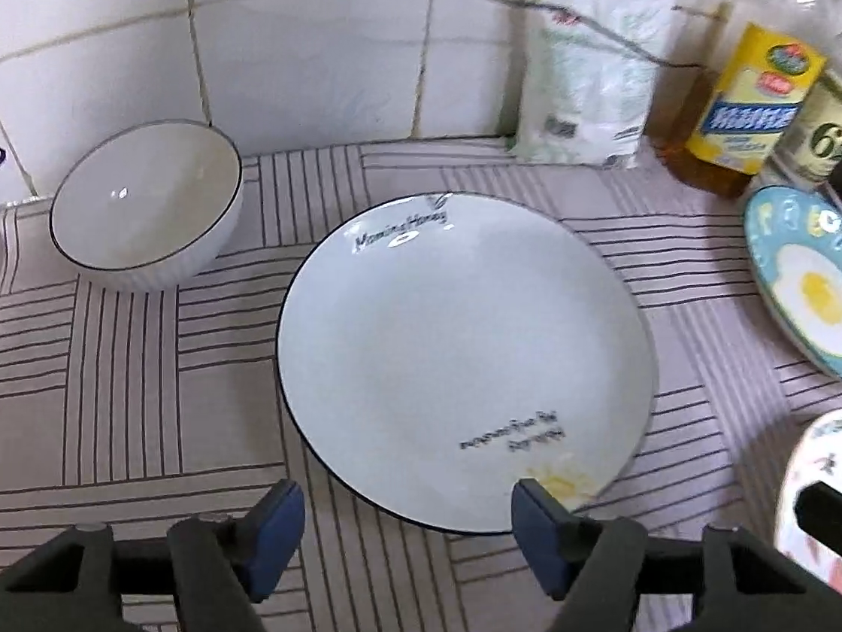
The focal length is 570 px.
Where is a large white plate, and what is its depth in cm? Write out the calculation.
Pixel: (464, 363)
Endpoints: (279, 323), (653, 405)
Span in the image = sqrt((653 - 279)**2 + (405 - 323)**2) = 383 px
True span ~ 19.5 cm
Distance from the camera = focal length * true span / span in the image = 570 * 19.5 / 383 = 29.0 cm
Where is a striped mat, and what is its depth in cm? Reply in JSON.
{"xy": [95, 421], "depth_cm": 27.8}
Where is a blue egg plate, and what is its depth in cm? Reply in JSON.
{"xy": [824, 287], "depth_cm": 36.4}
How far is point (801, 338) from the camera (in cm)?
31.3
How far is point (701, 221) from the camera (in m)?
0.387
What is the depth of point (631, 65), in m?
0.316
